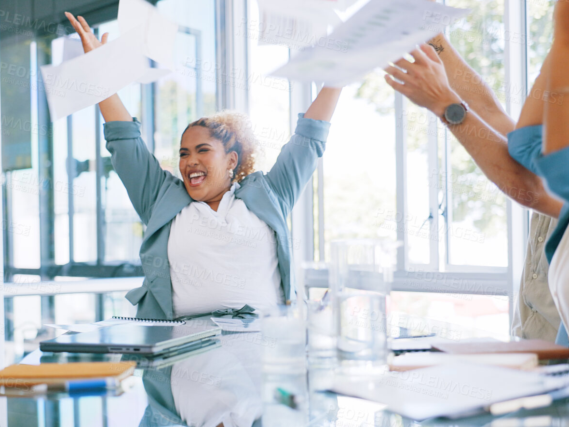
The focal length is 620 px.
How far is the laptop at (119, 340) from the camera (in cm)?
124.7
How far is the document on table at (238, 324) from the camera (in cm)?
166.6
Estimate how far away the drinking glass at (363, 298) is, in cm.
97.7
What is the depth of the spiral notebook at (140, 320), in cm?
164.3
